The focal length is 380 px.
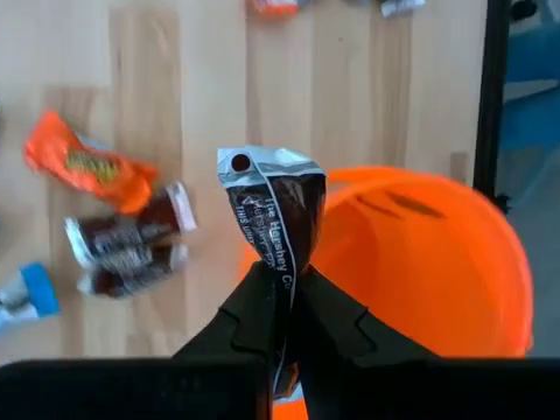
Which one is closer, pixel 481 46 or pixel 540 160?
pixel 481 46

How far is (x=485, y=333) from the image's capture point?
214 millimetres

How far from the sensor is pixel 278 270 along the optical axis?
93 millimetres

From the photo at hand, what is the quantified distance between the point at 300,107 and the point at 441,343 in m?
0.177

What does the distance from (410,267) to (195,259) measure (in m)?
0.149

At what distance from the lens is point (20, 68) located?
0.709ft

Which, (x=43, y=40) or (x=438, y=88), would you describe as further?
(x=438, y=88)

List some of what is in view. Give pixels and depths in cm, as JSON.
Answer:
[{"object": "dark brown candy bar", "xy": [273, 204], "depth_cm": 9.2}, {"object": "dark brown wrapper", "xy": [285, 277], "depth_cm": 9.2}, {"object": "cup", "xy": [420, 268], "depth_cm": 25.7}]

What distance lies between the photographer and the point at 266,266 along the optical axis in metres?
0.102

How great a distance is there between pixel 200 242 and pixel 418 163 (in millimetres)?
179

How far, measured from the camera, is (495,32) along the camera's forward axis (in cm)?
30.7

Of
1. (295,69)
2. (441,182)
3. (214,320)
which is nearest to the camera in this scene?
(214,320)

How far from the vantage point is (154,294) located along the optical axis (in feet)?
0.849

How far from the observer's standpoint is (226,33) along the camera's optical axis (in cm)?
24.9

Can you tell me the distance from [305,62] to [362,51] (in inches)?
1.75

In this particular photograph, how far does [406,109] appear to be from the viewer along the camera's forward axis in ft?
0.966

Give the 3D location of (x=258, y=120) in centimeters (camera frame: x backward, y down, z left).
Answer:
(-26.3, -6.2, 1.6)

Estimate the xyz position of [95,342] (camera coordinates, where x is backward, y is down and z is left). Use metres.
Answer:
(-0.251, 0.092, 0.129)
